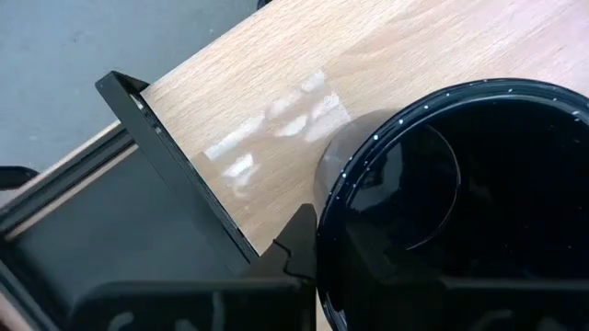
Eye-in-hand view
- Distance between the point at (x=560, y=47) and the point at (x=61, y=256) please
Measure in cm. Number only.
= 45.6
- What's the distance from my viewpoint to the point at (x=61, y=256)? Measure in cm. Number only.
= 31.1
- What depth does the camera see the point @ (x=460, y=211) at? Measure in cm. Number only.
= 14.7
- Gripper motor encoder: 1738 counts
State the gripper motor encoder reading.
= The gripper motor encoder reads 1738 counts.
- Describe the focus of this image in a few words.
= Slightly soft, low resolution
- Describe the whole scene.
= A light wood-grain surface has a shiny, dark, rounded object on the right and a whitish patch near the middle. At the left, a drawer with dark sides is pulled open above a grey floor. Dark gripper parts show along the bottom edge.
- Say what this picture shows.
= A wrist camera view looks down on a light wood-grain surface with a glossy black round object on it, beside an open dark drawer.
